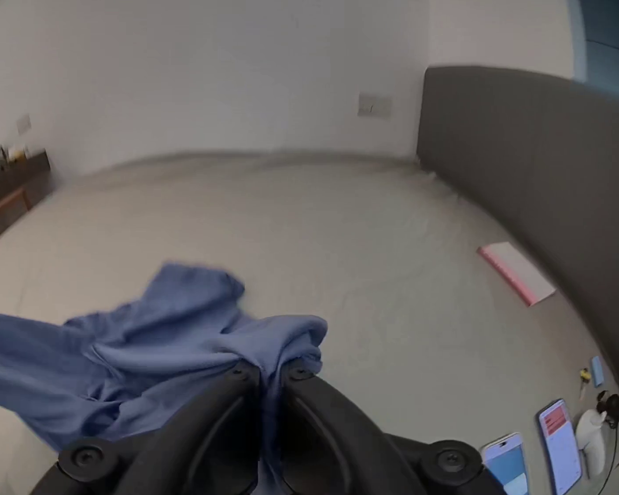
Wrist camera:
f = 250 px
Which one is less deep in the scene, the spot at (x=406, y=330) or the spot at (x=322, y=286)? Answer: The spot at (x=406, y=330)
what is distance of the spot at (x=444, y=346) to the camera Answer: ~34.2 cm
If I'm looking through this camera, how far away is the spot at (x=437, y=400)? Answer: ~27.0 cm
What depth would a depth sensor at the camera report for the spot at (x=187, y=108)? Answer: ~100.1 cm
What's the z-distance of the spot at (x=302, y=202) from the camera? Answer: ~70.7 cm
